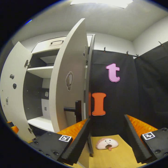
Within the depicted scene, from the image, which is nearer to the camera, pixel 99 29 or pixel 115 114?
pixel 115 114

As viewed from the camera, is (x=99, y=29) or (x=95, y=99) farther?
(x=99, y=29)

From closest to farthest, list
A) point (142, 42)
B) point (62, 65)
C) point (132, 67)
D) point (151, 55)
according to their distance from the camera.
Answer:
1. point (62, 65)
2. point (151, 55)
3. point (132, 67)
4. point (142, 42)

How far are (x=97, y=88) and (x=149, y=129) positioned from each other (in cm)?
83.8

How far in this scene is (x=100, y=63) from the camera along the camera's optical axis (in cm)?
96.7

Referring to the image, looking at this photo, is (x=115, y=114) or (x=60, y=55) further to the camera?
(x=115, y=114)

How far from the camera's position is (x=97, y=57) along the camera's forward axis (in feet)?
3.29

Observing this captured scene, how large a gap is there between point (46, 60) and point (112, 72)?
2.640 feet

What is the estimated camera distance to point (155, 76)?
0.58 metres

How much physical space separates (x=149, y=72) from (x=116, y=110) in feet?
2.40

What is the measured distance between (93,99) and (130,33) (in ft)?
7.09

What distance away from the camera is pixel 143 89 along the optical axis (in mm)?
747

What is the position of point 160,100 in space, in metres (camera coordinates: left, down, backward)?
(-0.812, 0.217, -0.476)

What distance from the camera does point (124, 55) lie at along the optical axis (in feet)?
3.20

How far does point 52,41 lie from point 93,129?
45.01 inches

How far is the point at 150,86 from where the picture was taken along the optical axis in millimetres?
641

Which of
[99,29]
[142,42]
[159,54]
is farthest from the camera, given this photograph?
[99,29]

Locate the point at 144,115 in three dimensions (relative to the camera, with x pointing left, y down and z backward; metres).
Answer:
(-0.736, 0.467, -0.642)

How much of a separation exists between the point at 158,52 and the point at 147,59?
22.2 cm

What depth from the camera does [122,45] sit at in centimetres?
150.3

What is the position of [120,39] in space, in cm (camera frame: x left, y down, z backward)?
(-89.7, -145.1, -156.2)

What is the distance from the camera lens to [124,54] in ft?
3.23

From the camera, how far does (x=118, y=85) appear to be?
855mm
